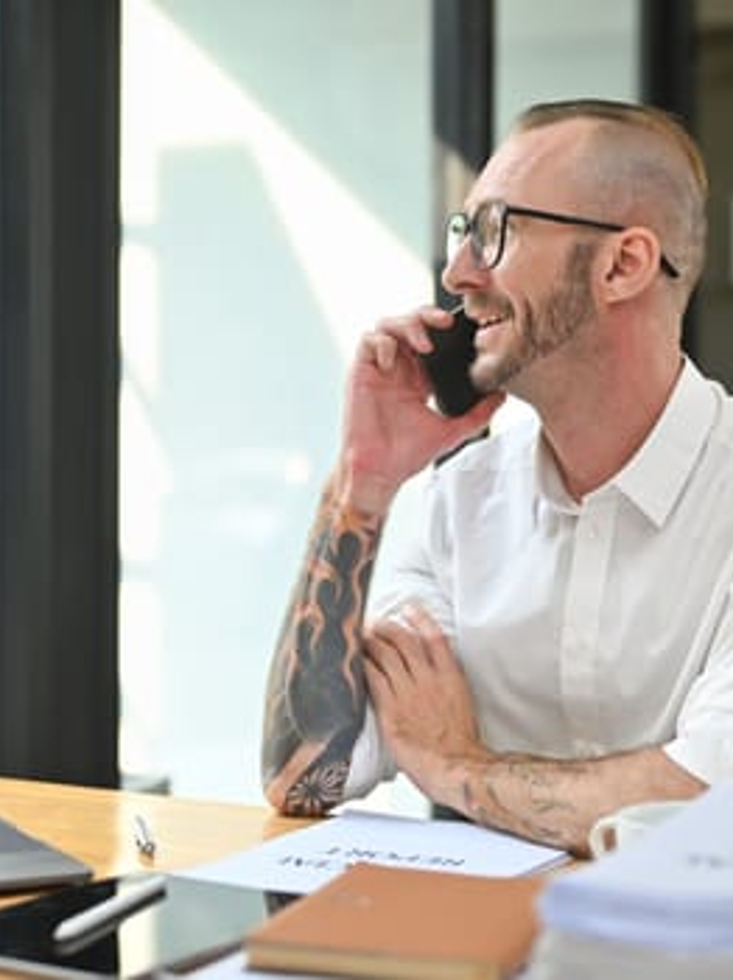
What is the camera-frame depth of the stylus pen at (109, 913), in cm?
132.8
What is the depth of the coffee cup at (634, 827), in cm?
135.5
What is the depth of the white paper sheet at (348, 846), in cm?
159.0
